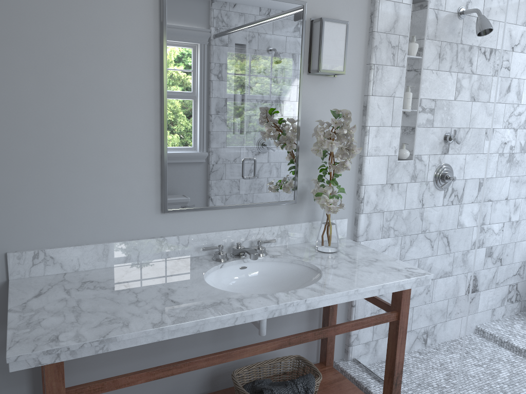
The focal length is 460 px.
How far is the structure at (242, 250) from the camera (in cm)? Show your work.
Opposite edges: (201, 248), (275, 241)
Real size ≈ 35.0 cm
Apparent size = √((275 − 201)² + (248 − 241)²) = 74 px
Distance = focal length × real size ÷ apparent size = 460 × 35.0 ÷ 74 = 217.6 cm
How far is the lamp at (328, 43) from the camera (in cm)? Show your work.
Opposite edges: (330, 18), (326, 75)
Real size ≈ 27.9 cm
Apparent size = √((330 − 326)² + (75 − 18)²) = 57 px
Distance = focal length × real size ÷ apparent size = 460 × 27.9 ÷ 57 = 225.2 cm
